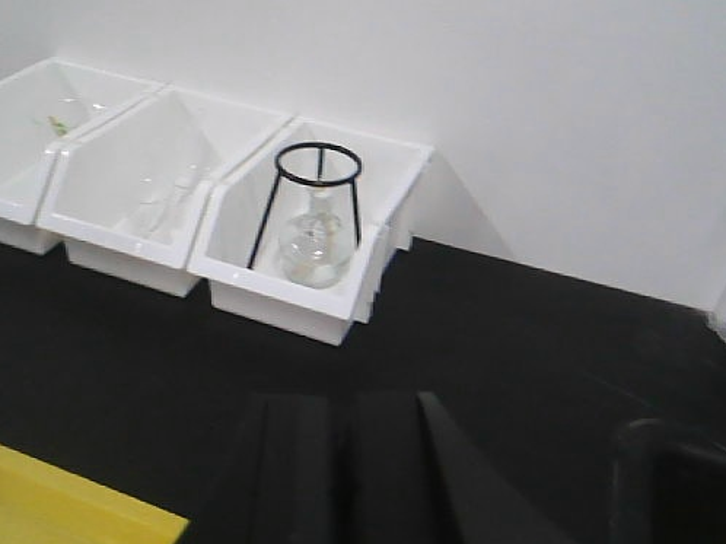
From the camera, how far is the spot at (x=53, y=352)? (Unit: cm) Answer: About 60.7 centimeters.
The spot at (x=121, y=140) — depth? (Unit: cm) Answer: About 72.9 centimeters.
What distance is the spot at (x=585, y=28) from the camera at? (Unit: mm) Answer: About 639 millimeters.
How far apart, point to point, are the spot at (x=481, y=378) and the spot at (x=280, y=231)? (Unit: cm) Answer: About 23.1 centimeters.
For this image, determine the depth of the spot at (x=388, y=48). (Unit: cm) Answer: About 70.6 centimeters.
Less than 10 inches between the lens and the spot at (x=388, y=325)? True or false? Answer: False.
